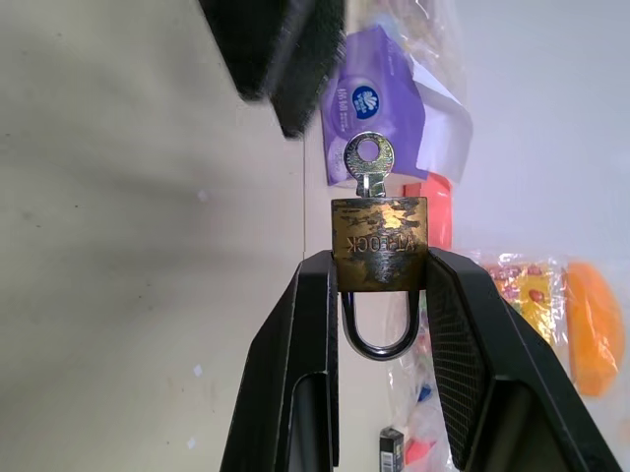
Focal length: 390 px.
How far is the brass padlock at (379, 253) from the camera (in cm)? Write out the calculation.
True size ≈ 6.0 cm
Opposite edges: (379, 135), (379, 359)
Size in pixels = 359 − 135 = 224 px
Depth = focal length × true size ÷ size in pixels = 390 × 6.0 ÷ 224 = 10.4 cm
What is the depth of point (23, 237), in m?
0.135
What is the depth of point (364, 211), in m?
0.095
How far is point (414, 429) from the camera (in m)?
0.406
